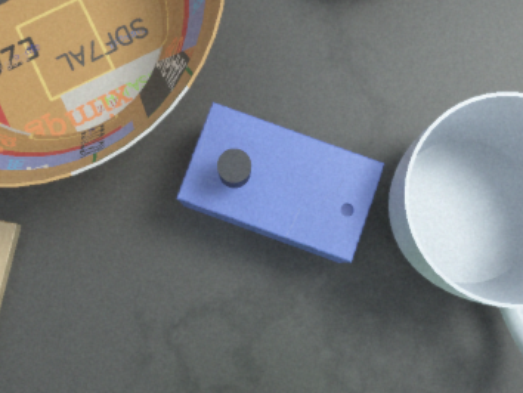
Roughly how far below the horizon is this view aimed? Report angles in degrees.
roughly 85°
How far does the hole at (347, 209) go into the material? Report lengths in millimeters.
roughly 4 millimeters
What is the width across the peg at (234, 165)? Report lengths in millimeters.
roughly 13 millimeters
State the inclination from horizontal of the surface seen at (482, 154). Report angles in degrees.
roughly 0°
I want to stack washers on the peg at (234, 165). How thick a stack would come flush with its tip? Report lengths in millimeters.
roughly 22 millimeters
